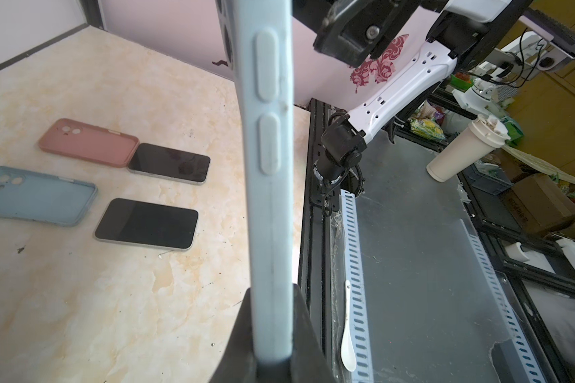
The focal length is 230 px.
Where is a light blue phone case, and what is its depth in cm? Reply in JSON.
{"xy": [14, 193], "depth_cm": 35.0}
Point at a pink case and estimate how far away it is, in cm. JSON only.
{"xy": [74, 139], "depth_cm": 43.2}
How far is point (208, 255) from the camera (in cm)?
38.2
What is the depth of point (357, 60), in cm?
14.8
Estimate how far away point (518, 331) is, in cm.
46.9
